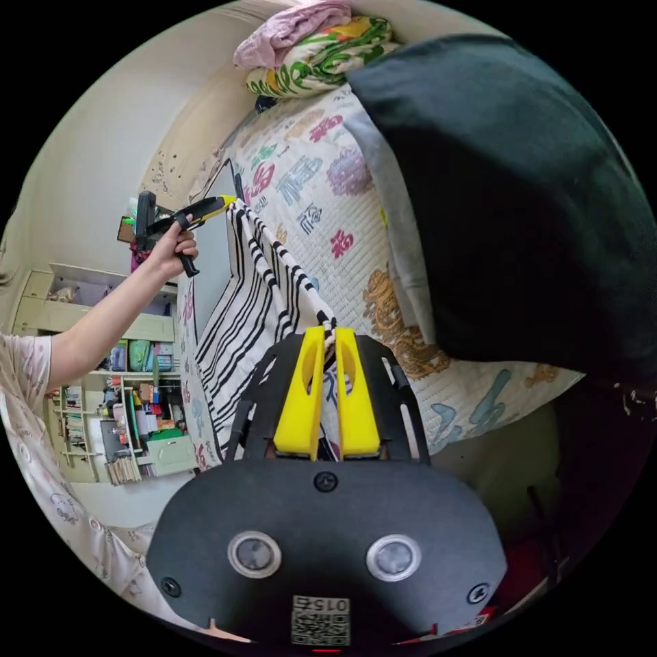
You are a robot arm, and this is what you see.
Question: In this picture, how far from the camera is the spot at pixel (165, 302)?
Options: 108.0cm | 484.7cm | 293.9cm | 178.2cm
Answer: 293.9cm

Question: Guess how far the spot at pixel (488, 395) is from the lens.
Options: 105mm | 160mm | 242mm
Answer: 242mm

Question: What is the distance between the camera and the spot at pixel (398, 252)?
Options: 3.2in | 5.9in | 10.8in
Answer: 10.8in

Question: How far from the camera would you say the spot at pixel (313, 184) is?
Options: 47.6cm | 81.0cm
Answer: 47.6cm

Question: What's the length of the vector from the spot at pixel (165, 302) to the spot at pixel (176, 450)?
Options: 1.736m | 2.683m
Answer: 2.683m

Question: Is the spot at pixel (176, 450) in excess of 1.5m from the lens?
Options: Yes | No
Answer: Yes

